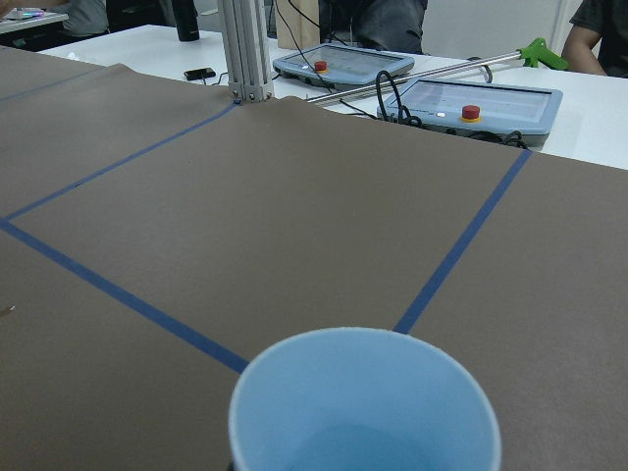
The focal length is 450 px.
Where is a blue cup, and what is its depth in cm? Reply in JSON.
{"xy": [345, 397], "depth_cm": 16.3}
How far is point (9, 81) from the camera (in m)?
0.856
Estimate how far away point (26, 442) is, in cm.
25.5
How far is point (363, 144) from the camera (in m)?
0.547
